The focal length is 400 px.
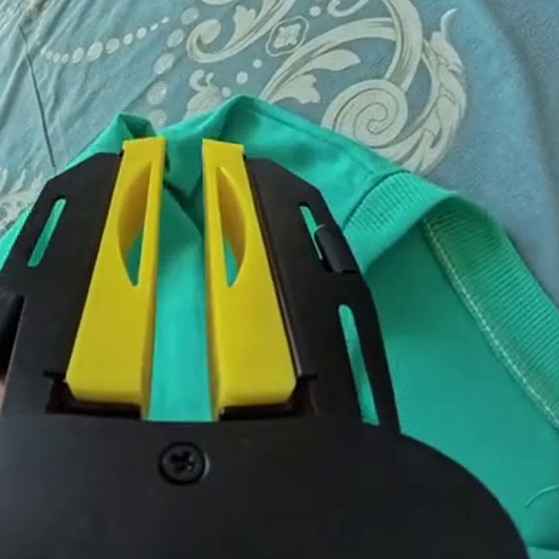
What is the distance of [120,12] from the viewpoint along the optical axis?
1.384 ft

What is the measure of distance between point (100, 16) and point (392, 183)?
0.464 meters

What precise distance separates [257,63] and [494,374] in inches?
13.95

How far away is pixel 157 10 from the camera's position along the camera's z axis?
404 mm

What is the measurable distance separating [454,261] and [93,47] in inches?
19.85

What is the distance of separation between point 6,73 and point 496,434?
0.793 m

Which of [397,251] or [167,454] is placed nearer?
[167,454]

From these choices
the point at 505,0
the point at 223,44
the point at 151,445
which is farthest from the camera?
the point at 223,44

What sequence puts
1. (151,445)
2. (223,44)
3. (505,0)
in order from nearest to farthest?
(151,445), (505,0), (223,44)

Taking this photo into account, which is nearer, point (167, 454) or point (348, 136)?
point (167, 454)

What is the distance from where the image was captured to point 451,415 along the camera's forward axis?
0.306 m

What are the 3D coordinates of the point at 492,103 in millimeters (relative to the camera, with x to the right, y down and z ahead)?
(186, -131, 295)

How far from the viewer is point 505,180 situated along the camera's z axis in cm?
29.5

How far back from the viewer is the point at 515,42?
28.4 centimetres

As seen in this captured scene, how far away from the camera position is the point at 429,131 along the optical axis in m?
0.314

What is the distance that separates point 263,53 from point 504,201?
268mm

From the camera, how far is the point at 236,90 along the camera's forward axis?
369 mm

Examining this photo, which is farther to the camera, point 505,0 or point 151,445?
point 505,0

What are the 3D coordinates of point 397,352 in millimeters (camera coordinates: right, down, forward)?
(92, 60, 318)

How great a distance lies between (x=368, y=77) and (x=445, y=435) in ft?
1.009

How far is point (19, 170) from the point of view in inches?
18.32

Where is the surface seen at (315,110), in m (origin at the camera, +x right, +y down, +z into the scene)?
(0.037, -0.150, 0.344)

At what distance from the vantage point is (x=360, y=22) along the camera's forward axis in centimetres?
33.1
